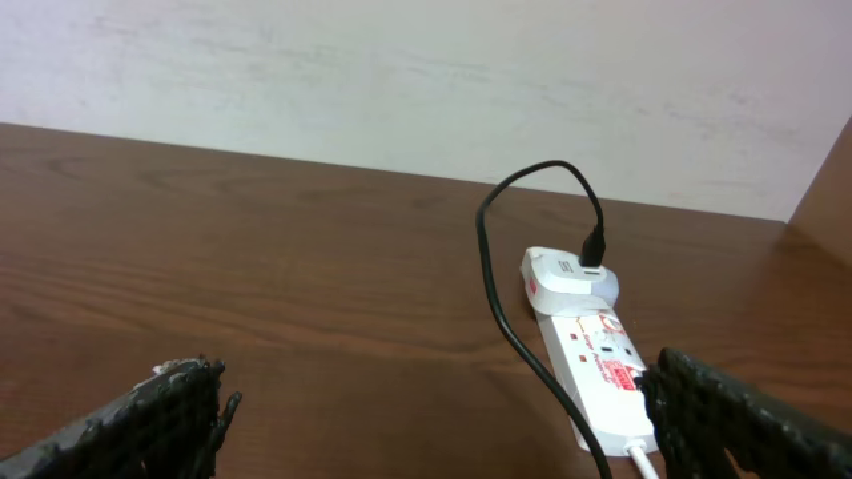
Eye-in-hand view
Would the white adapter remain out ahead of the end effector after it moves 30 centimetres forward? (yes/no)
No.
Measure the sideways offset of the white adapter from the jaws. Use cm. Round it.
right by 12
